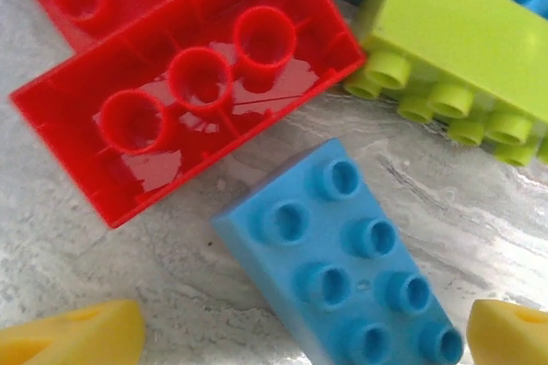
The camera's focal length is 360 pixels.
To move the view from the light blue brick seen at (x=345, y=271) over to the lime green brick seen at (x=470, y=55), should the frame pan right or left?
Right
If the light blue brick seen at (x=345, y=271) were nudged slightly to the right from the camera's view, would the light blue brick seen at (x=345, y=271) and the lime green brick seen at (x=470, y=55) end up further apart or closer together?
Closer together
